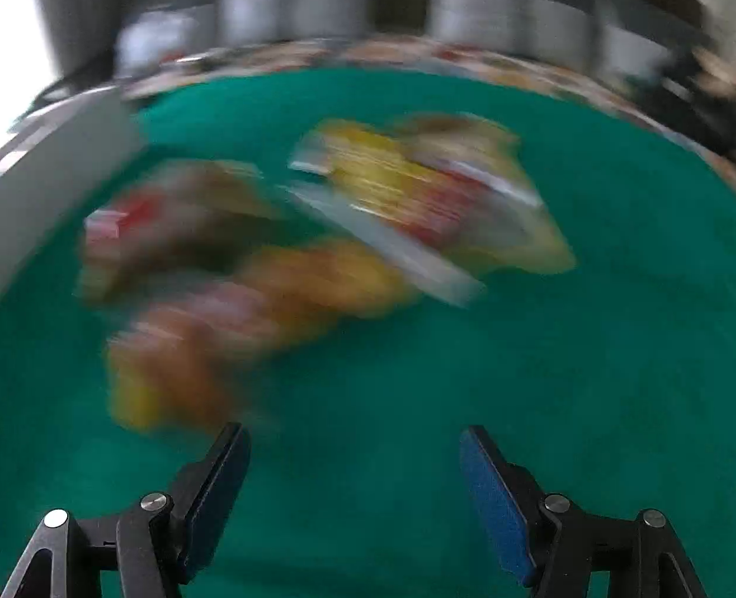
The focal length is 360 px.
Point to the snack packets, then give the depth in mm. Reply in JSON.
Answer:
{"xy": [297, 257], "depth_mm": 187}

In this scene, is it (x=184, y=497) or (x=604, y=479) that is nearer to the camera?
(x=184, y=497)

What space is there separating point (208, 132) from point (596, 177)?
1.325 ft

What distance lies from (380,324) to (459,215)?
78 mm

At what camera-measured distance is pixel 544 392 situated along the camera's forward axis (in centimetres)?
15.5

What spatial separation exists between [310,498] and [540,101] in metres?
0.520

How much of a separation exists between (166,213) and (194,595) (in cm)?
18.8

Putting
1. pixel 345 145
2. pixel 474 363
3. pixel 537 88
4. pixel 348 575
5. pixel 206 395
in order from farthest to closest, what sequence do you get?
1. pixel 537 88
2. pixel 345 145
3. pixel 474 363
4. pixel 206 395
5. pixel 348 575

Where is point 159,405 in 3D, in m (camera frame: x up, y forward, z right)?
(-0.045, 0.135, -0.092)

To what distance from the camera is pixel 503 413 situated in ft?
0.491

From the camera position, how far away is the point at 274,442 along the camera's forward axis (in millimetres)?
144

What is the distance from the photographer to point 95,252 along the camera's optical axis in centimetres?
17.0

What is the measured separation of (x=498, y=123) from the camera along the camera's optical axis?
13.30 inches

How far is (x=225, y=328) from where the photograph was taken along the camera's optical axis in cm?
16.1

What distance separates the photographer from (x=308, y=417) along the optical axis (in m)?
0.151

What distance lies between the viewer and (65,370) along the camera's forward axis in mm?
166

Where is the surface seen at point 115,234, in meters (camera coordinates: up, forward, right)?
(0.041, 0.168, -0.142)

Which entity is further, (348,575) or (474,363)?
(474,363)
